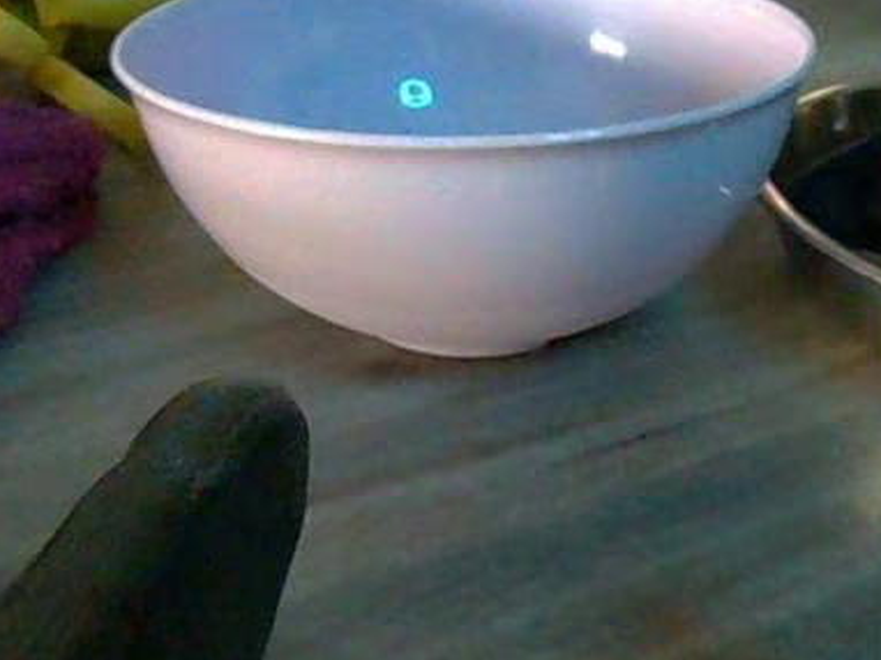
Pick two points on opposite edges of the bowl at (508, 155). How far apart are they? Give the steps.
Actual span ≈ 10.6 cm
Edges: (155, 155), (776, 155)
Span in pixels = 776 - 155 = 621 px
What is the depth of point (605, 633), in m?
0.138
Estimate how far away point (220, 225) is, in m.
0.158
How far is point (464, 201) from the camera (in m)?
0.138
